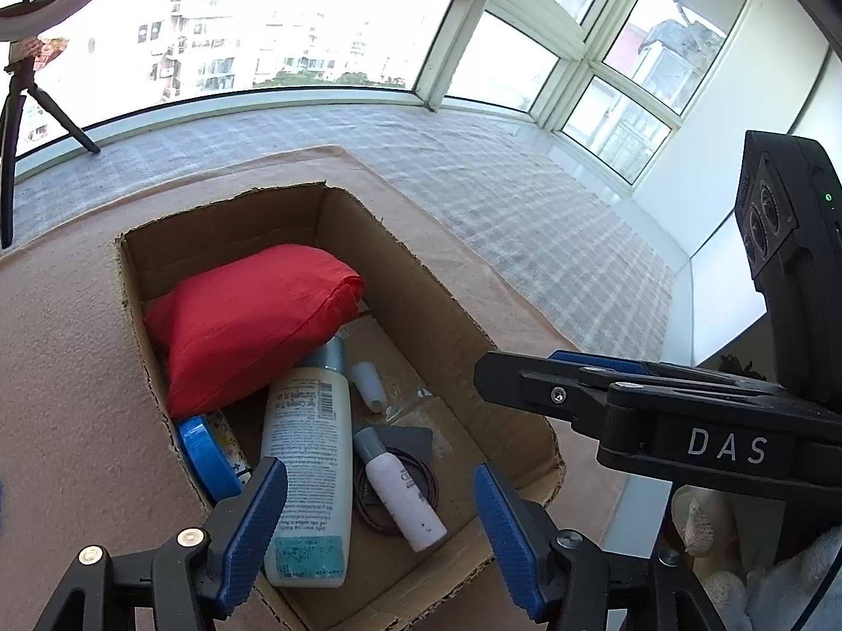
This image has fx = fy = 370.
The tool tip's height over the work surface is 8.1 centimetres.
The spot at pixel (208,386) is 5.8 centimetres above the work surface.
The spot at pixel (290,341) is 6.4 centimetres above the work surface.
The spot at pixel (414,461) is 1.6 centimetres above the work surface.
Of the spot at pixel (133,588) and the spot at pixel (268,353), the spot at pixel (268,353) is lower.
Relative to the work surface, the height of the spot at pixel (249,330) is 6.7 centimetres.
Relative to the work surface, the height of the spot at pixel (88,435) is 0.0 centimetres.
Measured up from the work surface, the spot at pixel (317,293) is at 7.1 centimetres.
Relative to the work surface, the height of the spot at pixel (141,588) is 11.7 centimetres.
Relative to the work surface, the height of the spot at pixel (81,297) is 0.0 centimetres.
